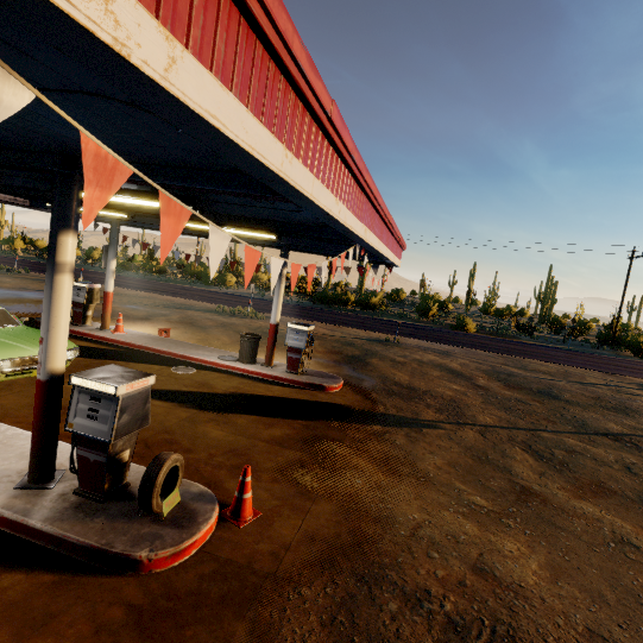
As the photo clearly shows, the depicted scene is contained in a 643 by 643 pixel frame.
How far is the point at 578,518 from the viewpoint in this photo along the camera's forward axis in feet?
20.3

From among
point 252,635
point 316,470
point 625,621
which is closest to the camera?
point 252,635

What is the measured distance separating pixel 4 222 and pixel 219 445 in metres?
82.8

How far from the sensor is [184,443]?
7.03 meters

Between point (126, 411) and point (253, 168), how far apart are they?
12.0 ft

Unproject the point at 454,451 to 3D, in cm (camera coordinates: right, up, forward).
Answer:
(293, -282, 826)

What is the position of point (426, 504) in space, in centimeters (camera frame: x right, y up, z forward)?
(170, -294, 613)

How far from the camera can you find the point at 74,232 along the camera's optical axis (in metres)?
4.73

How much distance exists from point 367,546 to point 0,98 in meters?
5.53

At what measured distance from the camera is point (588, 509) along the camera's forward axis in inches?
257

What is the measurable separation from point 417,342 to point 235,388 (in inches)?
492

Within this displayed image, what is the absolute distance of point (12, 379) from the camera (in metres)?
8.82

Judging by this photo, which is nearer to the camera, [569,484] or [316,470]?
[316,470]

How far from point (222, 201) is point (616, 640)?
7614 mm

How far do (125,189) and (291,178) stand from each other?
5.26m

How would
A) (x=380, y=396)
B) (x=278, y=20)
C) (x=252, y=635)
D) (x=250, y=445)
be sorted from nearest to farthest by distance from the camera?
(x=278, y=20) → (x=252, y=635) → (x=250, y=445) → (x=380, y=396)

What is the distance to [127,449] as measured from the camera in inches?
201

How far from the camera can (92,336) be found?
13.2 m

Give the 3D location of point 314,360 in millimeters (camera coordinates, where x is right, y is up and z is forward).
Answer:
(-234, -1470, 14523)

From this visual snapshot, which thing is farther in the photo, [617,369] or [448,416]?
[617,369]

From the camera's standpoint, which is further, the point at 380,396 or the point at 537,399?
the point at 537,399

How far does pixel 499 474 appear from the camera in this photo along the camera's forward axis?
24.3ft

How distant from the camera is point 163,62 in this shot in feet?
4.71
